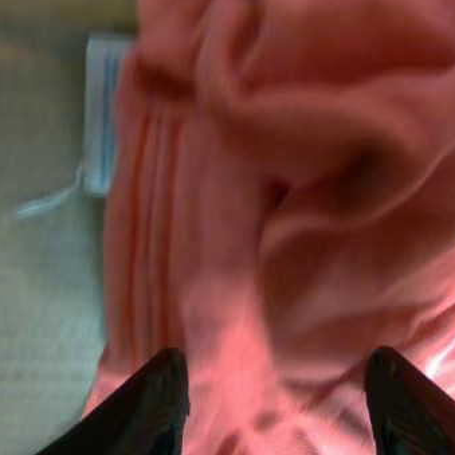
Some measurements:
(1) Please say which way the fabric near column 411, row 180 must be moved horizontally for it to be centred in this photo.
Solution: left
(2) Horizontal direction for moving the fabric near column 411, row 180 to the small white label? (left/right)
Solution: left
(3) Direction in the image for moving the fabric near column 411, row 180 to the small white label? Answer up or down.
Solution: up
